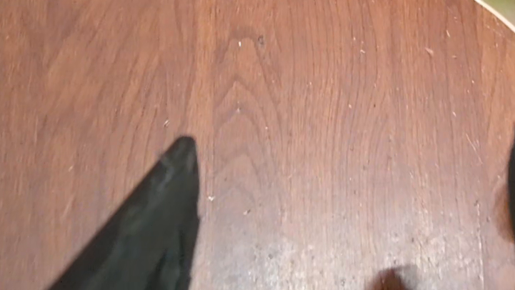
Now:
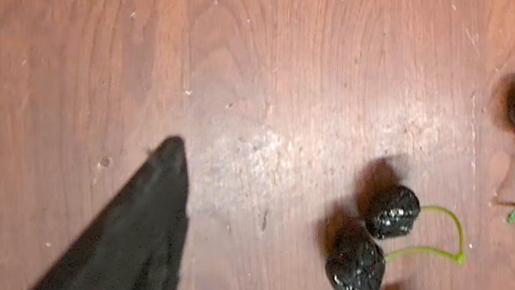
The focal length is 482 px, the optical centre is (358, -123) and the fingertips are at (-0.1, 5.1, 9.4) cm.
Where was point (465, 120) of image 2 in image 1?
[471, 230]
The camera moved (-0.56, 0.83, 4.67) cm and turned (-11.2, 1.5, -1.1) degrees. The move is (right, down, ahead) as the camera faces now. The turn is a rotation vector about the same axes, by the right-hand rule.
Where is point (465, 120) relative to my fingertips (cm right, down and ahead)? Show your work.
Same point in image 1: (471, 230)
Lens distortion: small
With the camera's turn undone = (471, 230) rotated by (11.2, -1.5, 1.1) degrees = (441, 102)
Shift in x = 441 - 465 = -24 px
Pixels from centre = 441 - 358 = 83 px
Depth = (focal length · move right - pixels from centre · move ahead) / shift = (482 · (-0.56) - 83 · 4.67) / (-24) = (-269.92 - 387.61) / (-24) = -657.53 / (-24) = 27.4 cm
Right of the camera ≈ 6.1 cm
Down from the camera ≈ 12.9 cm
From the fingertips = (right, down, depth) - fingertips = (6.1, 12.9, 27.4) - (-0.1, 5.1, 9.4) = (6.2, 7.8, 18.0) cm
Between the fingers? no
